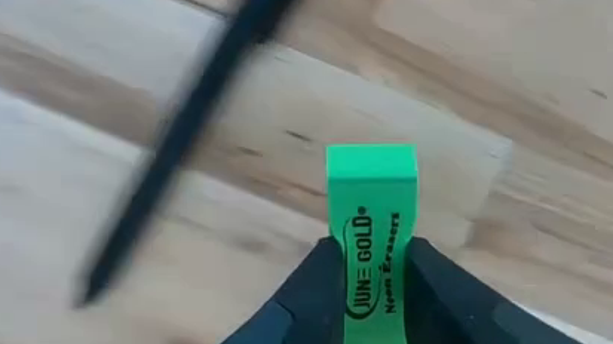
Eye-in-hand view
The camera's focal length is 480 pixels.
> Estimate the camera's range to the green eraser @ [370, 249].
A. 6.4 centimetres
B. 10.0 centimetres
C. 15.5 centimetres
B.
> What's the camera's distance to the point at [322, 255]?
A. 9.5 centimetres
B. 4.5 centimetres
A.
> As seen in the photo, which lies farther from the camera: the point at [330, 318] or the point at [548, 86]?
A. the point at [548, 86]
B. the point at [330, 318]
A.
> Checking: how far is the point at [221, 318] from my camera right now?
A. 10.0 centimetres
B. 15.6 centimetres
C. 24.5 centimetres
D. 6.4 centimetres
B.
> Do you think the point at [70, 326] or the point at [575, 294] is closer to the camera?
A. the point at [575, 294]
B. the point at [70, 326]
A.
